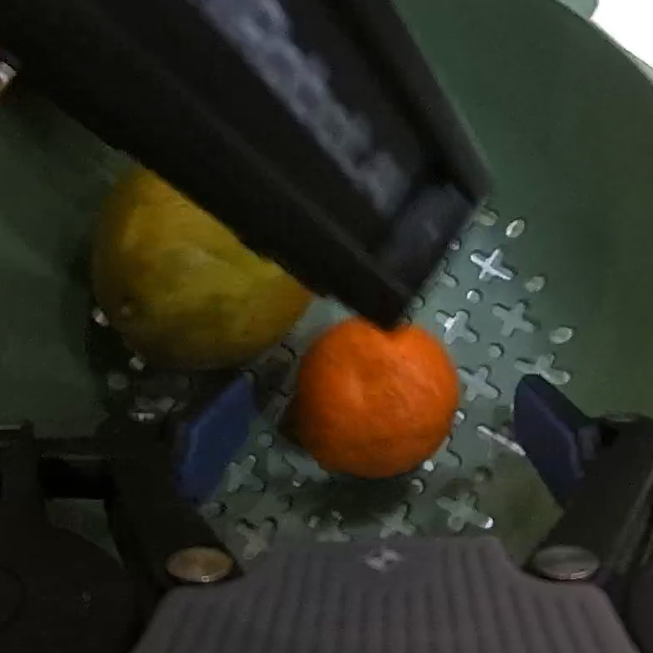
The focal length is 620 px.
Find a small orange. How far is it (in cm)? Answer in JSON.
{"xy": [374, 398], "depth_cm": 13.5}
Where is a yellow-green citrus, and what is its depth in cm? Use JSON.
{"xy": [182, 289], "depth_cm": 14.4}
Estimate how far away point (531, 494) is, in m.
0.172
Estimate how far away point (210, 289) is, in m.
0.146
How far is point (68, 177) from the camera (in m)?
0.157
